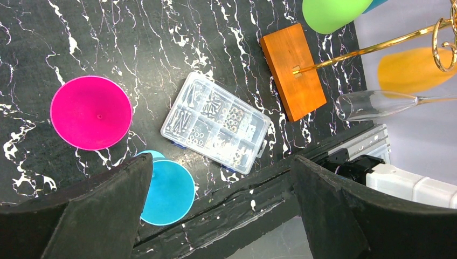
**Question:** Is the pink cup located at x=91, y=105 still farther away than 31 cm along the line the tool tip is pointing? Answer in JSON.
**Answer:** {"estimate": false}

**Question:** depth from camera for the blue cup located at x=170, y=197
I need it in cm. Answer in JSON.
**Answer:** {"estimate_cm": 33.0}

**Question:** Does the pink cup located at x=91, y=105 lie left or right of the jaws? Answer in JSON.
**Answer:** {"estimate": "left"}

**Question:** What's the lateral misalignment of the blue cup located at x=170, y=197 relative to the jaws? I need it in cm. Answer in JSON. Count right as positive.
**Answer:** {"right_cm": -7.4}

